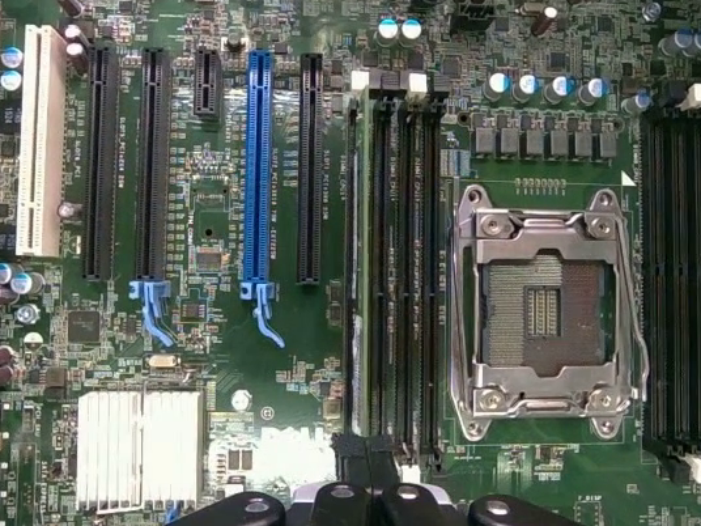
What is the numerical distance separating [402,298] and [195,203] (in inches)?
3.60

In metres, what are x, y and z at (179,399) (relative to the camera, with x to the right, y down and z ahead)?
(-0.065, 0.052, 0.195)

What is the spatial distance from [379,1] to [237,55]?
0.210 ft

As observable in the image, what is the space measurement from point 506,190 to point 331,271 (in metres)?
0.081

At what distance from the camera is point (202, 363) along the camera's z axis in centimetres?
20.3

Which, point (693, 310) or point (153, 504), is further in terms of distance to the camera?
point (693, 310)

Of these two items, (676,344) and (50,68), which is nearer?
(50,68)

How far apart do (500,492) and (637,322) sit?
0.090 metres

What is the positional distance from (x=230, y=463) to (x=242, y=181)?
0.113 m

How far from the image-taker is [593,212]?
21.6 cm

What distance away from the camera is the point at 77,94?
20.2cm

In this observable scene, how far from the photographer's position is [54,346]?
0.198 metres

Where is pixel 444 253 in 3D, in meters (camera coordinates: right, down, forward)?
(0.038, -0.004, 0.212)

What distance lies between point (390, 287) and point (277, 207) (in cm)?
5.6

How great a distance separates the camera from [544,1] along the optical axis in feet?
0.724

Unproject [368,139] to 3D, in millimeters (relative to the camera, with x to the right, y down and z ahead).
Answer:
(7, -50, 207)

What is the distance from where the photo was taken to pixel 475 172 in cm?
21.5

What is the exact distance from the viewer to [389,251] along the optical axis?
209mm

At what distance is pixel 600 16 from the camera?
0.222 metres

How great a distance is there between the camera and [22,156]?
186 millimetres
